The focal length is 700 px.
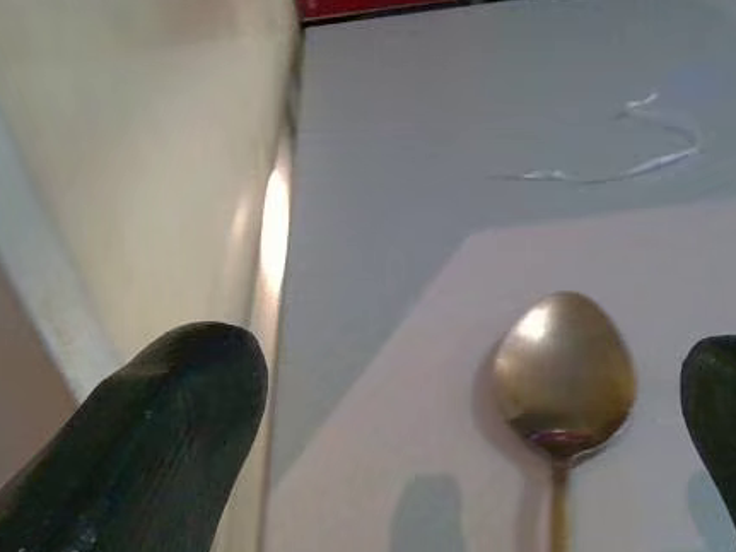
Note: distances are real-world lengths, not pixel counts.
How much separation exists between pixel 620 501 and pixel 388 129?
10.58 inches

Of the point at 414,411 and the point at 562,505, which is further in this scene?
the point at 414,411

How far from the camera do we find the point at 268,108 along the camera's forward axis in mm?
385

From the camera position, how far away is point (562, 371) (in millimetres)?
212

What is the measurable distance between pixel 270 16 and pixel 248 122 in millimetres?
151

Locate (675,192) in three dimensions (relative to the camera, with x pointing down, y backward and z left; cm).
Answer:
(-3.7, -29.5, -13.4)

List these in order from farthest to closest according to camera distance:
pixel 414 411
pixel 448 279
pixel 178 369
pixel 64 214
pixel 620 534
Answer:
pixel 448 279 > pixel 414 411 > pixel 620 534 > pixel 64 214 > pixel 178 369

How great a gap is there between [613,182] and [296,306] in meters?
0.155

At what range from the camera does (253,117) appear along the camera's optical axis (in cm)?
34.5

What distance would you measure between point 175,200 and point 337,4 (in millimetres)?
473

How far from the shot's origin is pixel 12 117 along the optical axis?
0.128 meters

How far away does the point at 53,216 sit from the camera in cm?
13.7

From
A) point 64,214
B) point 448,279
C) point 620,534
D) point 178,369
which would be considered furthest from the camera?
point 448,279

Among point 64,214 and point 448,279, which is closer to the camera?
point 64,214

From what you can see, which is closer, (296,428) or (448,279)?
(296,428)

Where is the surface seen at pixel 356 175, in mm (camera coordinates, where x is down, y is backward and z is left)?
(-51, -354, 6)

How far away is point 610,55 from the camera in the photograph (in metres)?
0.446

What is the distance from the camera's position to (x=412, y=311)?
25.5 cm

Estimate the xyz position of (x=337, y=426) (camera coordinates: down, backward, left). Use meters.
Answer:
(0.046, -0.215, 0.009)

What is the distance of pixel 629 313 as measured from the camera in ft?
0.765

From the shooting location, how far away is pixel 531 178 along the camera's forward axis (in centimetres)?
32.5

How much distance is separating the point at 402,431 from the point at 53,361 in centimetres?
10.7

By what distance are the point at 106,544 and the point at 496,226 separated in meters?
0.249
